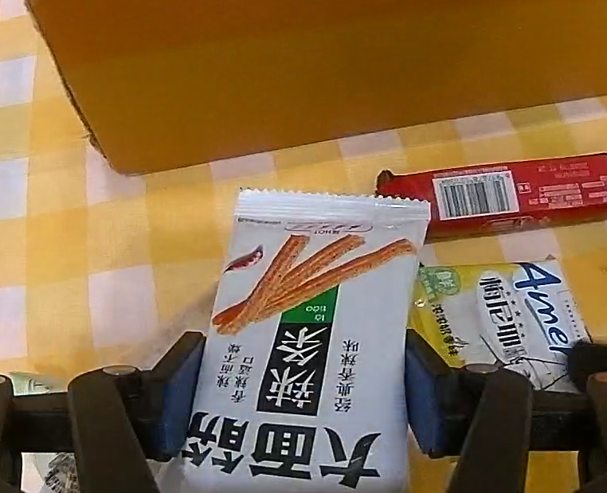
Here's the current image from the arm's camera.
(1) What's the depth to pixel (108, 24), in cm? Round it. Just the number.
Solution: 16
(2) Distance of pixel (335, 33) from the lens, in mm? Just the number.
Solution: 186
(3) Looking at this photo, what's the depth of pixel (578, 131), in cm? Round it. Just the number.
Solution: 26
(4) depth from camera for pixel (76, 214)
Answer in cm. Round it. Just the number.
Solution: 24
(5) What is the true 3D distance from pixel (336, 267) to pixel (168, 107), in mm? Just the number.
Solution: 95
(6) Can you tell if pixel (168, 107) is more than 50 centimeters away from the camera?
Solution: No
